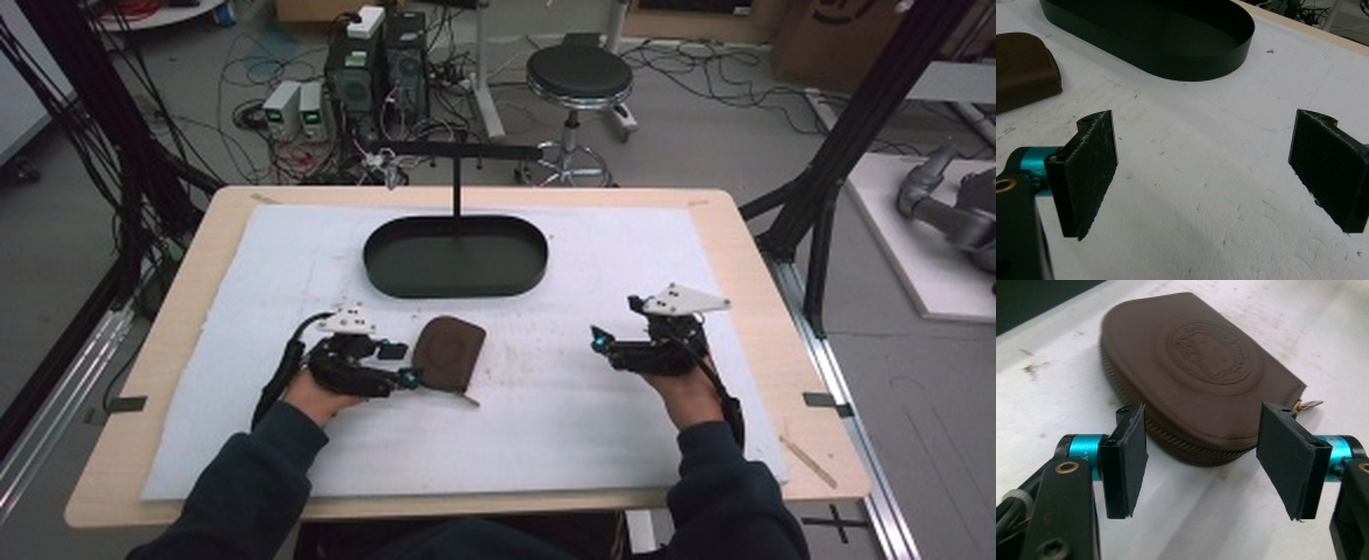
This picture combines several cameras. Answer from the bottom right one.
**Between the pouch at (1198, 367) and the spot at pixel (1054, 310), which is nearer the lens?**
pouch at (1198, 367)

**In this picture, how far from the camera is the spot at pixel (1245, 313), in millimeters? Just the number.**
218

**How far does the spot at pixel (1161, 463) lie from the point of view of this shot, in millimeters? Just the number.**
126

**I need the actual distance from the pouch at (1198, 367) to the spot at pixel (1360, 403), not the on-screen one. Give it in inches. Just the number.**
5.3

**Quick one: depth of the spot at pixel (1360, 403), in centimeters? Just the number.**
18.3

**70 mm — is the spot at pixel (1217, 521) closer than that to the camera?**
No.

